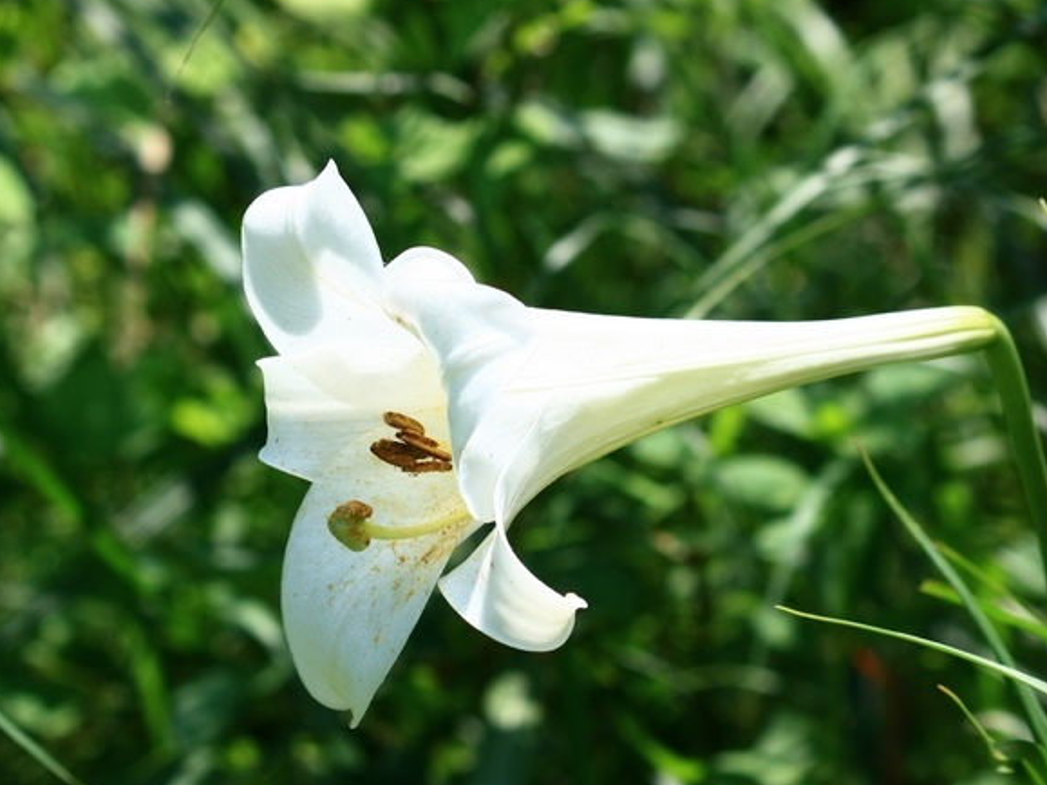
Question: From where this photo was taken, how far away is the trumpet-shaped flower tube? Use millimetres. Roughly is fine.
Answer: 394mm.

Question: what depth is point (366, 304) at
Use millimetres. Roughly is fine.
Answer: 436mm.

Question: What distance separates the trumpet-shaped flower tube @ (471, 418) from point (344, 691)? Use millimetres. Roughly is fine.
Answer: 64mm.

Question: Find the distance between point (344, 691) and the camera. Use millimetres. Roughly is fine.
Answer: 424mm.

